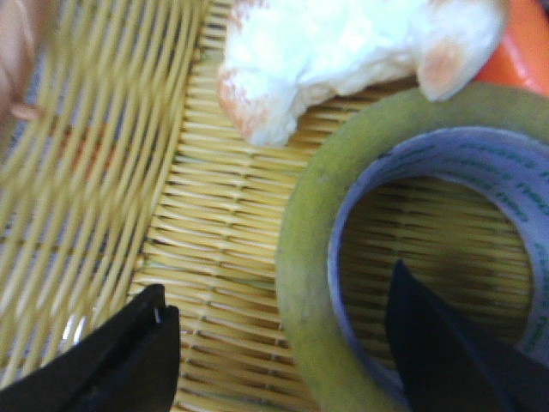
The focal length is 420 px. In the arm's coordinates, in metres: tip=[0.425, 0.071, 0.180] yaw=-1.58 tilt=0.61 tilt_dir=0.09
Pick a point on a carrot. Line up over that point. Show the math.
Carrot: pixel (519, 63)
Where the gripper would land: (282, 312)
Gap right in the image ≈ 0.080 m
Gap up in the image ≈ 0.079 m
Image right, in the arm's axes = (cos(yaw), sin(yaw)) = (cos(-1.58), sin(-1.58)) = (-0.009, -1.000)
Image up, in the arm's axes = (-sin(yaw), cos(yaw)) = (1.000, -0.009)
Move = gap right × image right + gap up × image up = 0.080 × (-0.009, -1.000) + 0.079 × (1.000, -0.009) = (0.078, -0.081) m
Goal = tip + move = (0.425, 0.071) + (0.078, -0.081) = (0.503, -0.010) m
Length of the move = √(0.078² + (-0.081)²) = 0.112 m
Lined up to begin with (within 0.02 m)? 0.112 ≥ 0.02, so no
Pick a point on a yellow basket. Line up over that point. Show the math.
Yellow basket: pixel (132, 188)
Where the gripper would land: (282, 312)
Gap right in the image ≈ -0.062 m
Gap up in the image ≈ 0.048 m
Image right, in the arm's axes = (cos(yaw), sin(yaw)) = (cos(-1.58), sin(-1.58)) = (-0.009, -1.000)
Image up, in the arm's axes = (-sin(yaw), cos(yaw)) = (1.000, -0.009)
Move = gap right × image right + gap up × image up = -0.062 × (-0.009, -1.000) + 0.048 × (1.000, -0.009) = (0.049, 0.062) m
Goal = tip + move = (0.425, 0.071) + (0.049, 0.062) = (0.474, 0.133) m
Length of the move = √(0.049² + 0.062²) = 0.079 m
Lined up to begin with (within 0.02 m)? 0.079 ≥ 0.02, so no
